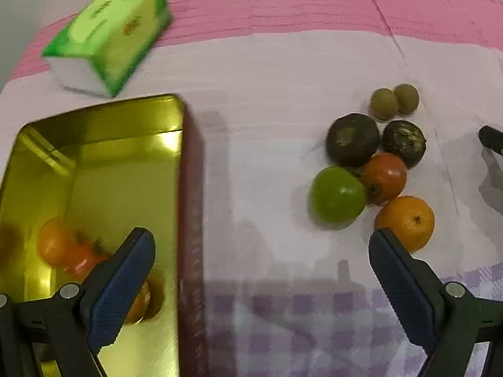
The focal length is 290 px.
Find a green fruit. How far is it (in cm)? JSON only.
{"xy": [337, 194], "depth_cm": 16.4}
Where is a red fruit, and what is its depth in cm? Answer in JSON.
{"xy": [83, 261], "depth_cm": 15.7}
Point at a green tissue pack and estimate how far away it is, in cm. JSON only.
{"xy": [111, 36], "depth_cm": 23.2}
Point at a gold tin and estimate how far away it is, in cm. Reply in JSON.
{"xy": [33, 152], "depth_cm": 21.0}
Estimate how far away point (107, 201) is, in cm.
20.6
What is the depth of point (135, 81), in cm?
27.3
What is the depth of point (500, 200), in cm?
17.5
